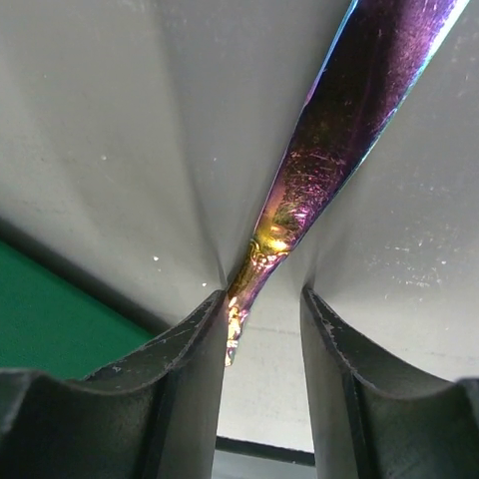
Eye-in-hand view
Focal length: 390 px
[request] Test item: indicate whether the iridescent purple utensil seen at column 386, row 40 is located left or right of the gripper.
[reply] Right
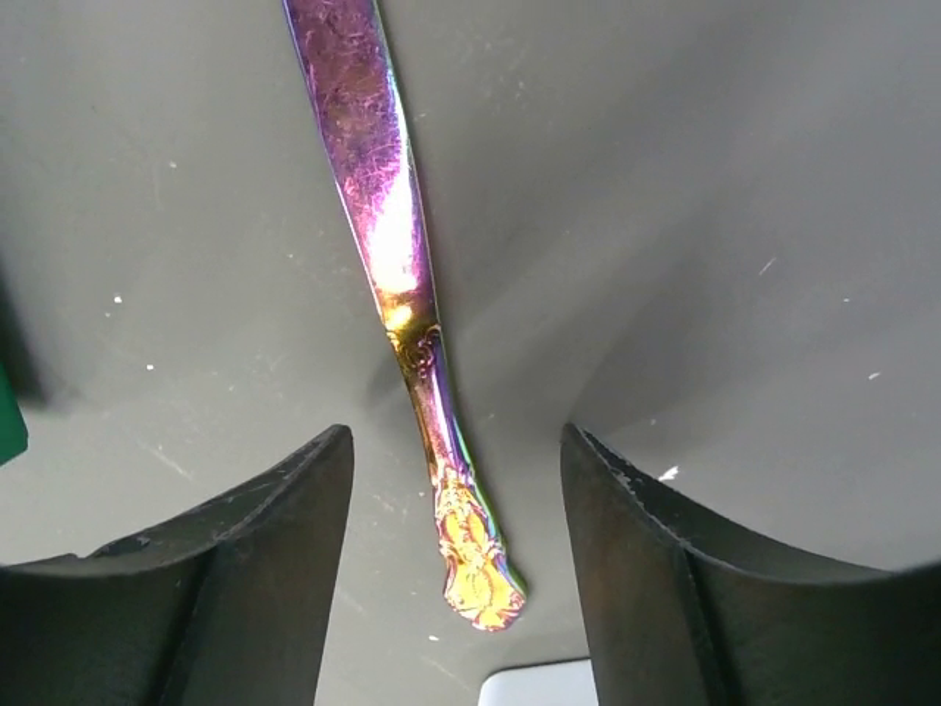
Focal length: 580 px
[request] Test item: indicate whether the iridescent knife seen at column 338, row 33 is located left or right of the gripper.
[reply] Left
